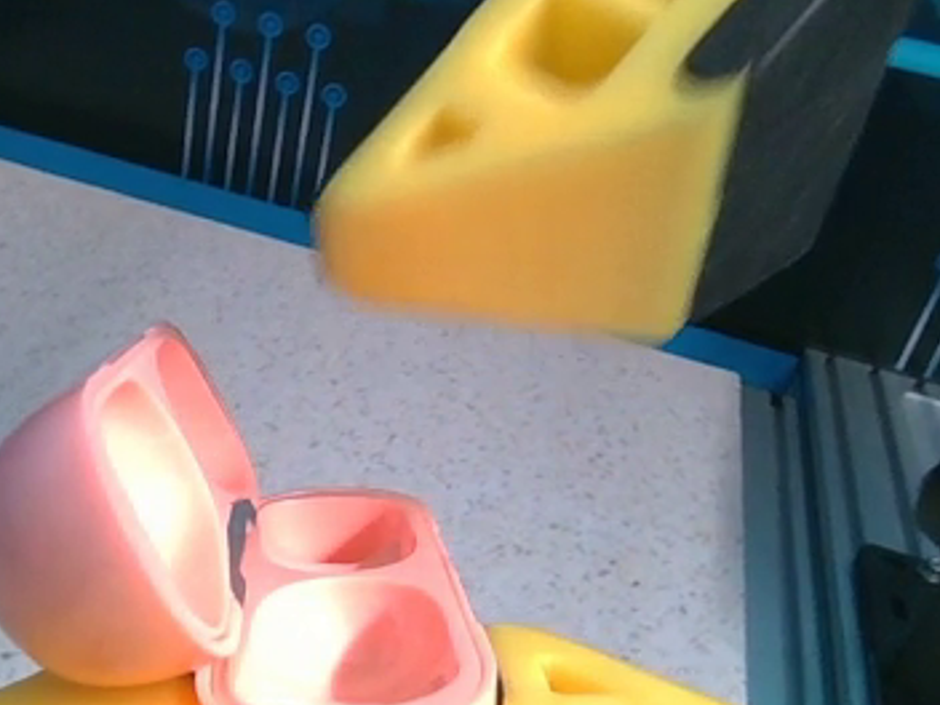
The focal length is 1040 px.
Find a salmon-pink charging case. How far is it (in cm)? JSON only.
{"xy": [108, 495], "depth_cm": 6.3}
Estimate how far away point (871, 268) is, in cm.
68.0
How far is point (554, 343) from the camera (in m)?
0.67
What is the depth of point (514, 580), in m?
0.48
